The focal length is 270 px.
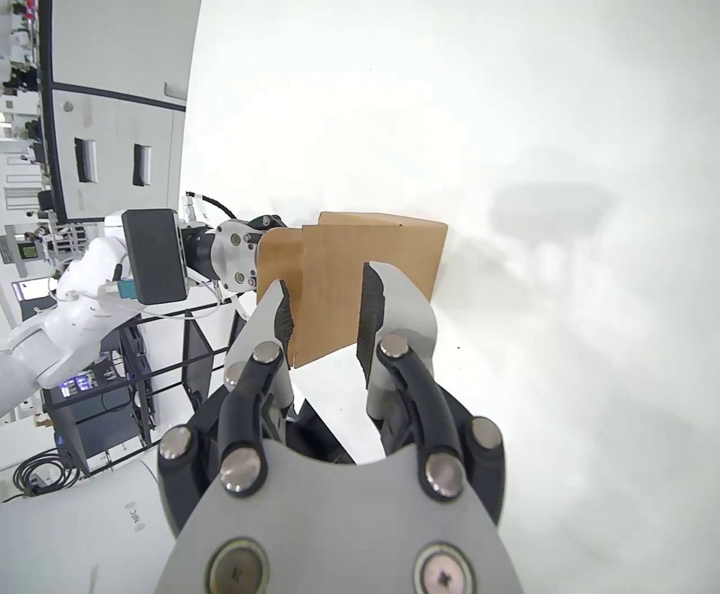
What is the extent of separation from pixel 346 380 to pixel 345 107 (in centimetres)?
32.6

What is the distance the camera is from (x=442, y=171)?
0.736 ft

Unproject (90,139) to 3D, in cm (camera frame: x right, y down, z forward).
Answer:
(-65.3, -39.3, 64.1)

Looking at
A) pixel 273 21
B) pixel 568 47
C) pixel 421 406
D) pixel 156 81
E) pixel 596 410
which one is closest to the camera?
pixel 421 406

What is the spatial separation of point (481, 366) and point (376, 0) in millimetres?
350

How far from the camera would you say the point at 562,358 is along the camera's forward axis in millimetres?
192

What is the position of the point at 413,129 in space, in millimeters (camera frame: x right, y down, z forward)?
(59, -145, 234)

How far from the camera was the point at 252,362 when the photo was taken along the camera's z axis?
7.7 cm

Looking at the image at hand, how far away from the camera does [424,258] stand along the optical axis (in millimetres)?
217

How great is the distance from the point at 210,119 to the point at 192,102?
0.086m

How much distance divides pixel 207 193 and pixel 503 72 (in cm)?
51.5

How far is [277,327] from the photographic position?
0.095m

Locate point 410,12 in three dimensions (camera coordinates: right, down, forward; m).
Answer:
(0.055, -0.240, 0.211)

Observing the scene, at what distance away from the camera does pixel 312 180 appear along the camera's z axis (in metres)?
0.330

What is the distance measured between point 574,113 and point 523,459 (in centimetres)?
27.1

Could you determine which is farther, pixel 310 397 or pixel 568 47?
pixel 310 397

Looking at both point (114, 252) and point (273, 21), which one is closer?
point (114, 252)

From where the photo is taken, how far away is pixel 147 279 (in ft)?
0.609

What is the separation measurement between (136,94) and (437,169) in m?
0.843

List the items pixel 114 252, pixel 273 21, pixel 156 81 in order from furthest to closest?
pixel 156 81 > pixel 273 21 > pixel 114 252

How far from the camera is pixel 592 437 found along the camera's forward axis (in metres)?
0.186

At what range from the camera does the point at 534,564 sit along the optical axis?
23.1 cm

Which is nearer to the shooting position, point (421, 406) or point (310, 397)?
point (421, 406)
